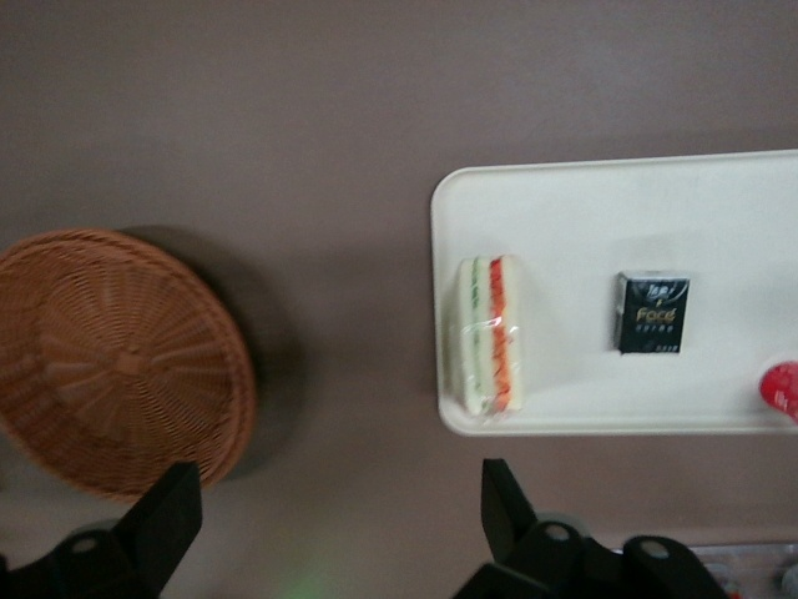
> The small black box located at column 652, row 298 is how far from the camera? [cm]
Approx. 41.8cm.
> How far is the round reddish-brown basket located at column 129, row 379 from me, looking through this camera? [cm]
Approx. 51.4cm.
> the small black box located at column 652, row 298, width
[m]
Approx. 0.055m.
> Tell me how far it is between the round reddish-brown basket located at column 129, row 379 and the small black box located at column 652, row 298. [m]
Approx. 0.525m.
